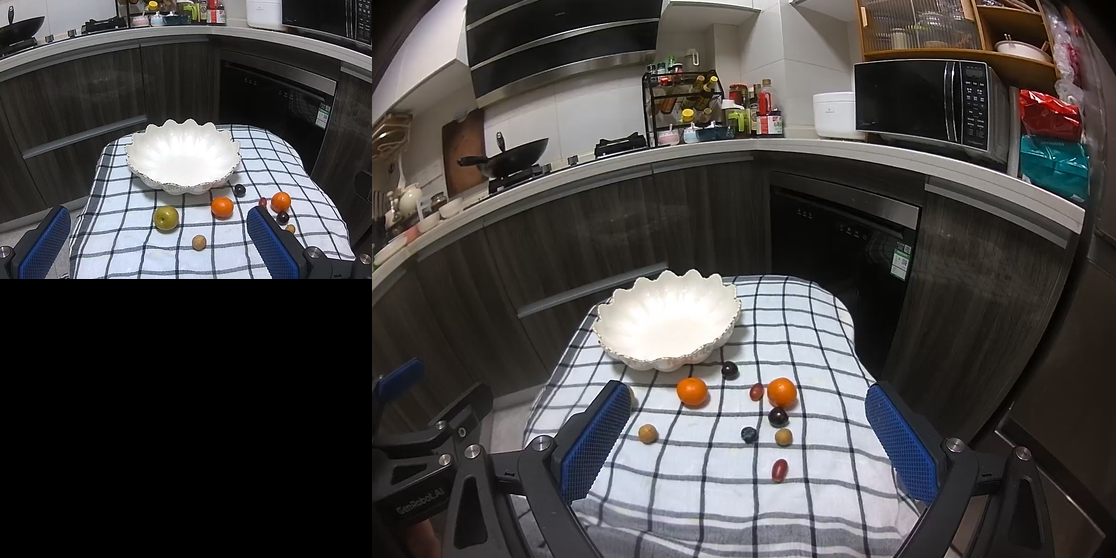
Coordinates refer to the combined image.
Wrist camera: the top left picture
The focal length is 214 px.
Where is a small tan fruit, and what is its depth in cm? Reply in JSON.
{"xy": [198, 242], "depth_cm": 34.0}
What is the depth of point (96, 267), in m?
0.320
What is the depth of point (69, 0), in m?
0.986
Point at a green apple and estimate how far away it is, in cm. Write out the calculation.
Position in the image: (166, 217)
Opposite edges: (153, 221), (179, 216)
Apparent size = sqrt((179 - 153)^2 + (221 - 216)^2) = 26 px
Actual size: about 4.8 cm
Distance = focal length * actual size / apparent size = 214 * 4.8 / 26 = 39.5 cm
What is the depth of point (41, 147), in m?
0.807
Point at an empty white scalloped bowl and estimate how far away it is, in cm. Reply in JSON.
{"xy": [183, 153], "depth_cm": 60.2}
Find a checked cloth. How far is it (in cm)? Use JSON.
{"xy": [189, 272], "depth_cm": 30.6}
